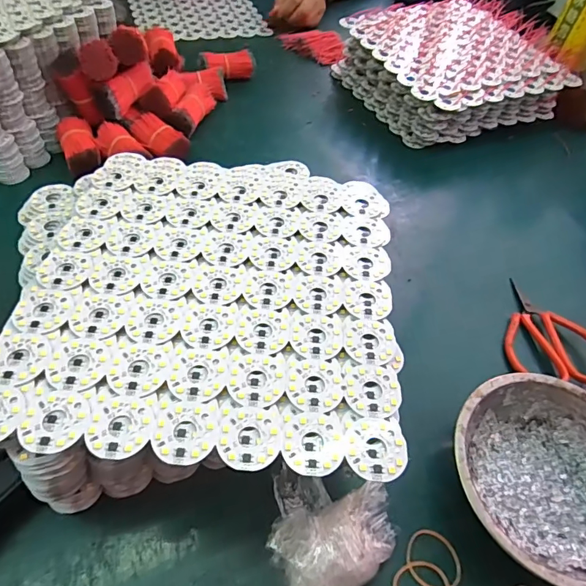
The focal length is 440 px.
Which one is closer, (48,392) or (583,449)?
(48,392)

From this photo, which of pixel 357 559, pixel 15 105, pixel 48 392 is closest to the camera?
pixel 48 392

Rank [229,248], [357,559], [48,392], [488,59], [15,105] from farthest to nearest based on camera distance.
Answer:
[488,59], [15,105], [229,248], [357,559], [48,392]

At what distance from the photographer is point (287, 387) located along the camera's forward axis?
23.3 centimetres

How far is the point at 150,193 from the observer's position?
1.040 feet

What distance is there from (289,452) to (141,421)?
2.88 inches

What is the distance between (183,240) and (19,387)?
0.12 metres

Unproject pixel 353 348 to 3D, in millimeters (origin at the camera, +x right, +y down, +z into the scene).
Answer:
(34, 31, 251)

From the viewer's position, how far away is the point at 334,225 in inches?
12.38

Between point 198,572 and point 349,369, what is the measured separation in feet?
0.49

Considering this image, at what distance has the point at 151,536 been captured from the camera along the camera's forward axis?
0.27 meters

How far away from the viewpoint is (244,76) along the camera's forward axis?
60.0cm

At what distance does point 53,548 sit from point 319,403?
0.18 metres

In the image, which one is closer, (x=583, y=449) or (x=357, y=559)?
(x=357, y=559)

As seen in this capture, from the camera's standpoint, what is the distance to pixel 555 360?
1.176ft

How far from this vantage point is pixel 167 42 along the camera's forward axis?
0.54 meters

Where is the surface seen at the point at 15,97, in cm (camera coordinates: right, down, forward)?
(-27.1, -19.1, 43.3)

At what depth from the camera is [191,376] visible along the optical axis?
0.23 metres

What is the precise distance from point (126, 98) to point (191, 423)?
15.90 inches

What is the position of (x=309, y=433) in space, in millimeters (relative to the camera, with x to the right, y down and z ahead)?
(8, 69, 219)

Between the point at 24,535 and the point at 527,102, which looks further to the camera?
the point at 527,102

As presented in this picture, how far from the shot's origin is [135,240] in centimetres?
29.0

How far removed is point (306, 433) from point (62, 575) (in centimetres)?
17.1
